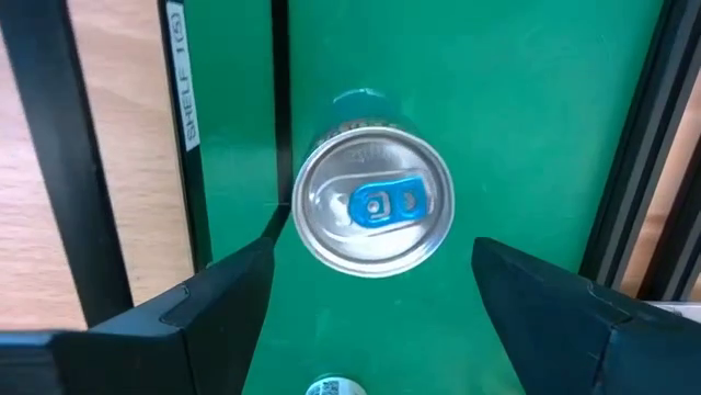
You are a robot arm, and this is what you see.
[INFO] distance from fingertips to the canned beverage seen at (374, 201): 20 mm
